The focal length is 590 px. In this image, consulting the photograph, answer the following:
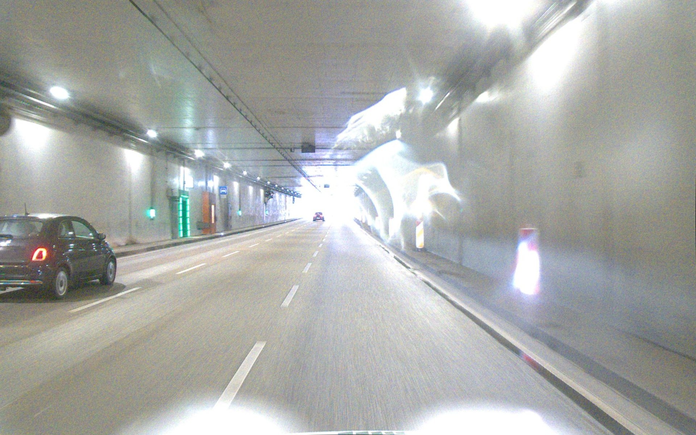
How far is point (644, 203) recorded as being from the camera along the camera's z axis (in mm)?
6781

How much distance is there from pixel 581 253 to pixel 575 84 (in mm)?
2385

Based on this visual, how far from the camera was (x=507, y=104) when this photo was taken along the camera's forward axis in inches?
480

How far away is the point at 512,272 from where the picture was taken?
11.9 meters

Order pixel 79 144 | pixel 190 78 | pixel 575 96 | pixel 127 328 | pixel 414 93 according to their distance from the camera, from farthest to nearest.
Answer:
pixel 79 144
pixel 414 93
pixel 190 78
pixel 575 96
pixel 127 328

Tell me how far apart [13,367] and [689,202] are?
23.1 ft

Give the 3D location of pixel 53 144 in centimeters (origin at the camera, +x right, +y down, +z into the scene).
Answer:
(-943, -210, 1842)

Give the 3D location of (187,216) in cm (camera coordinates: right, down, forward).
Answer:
(-982, 12, 3459)

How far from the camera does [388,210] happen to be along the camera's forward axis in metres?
43.3

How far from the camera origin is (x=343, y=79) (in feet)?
54.3

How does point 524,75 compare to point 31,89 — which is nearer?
point 524,75

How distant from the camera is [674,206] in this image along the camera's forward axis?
6.18 metres

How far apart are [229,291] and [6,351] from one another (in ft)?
17.5

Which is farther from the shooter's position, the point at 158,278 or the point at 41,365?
the point at 158,278

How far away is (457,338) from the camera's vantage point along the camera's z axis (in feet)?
24.3

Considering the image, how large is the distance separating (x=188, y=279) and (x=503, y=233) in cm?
729

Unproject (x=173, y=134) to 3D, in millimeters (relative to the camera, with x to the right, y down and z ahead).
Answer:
(-8382, -3527, 27164)

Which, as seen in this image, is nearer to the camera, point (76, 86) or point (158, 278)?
point (158, 278)

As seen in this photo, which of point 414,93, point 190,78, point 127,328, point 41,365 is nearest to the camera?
point 41,365

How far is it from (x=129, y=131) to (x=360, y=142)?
12152 mm

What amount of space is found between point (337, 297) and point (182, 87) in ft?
30.8

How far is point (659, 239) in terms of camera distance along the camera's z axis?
21.2 ft

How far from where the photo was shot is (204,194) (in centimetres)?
3853
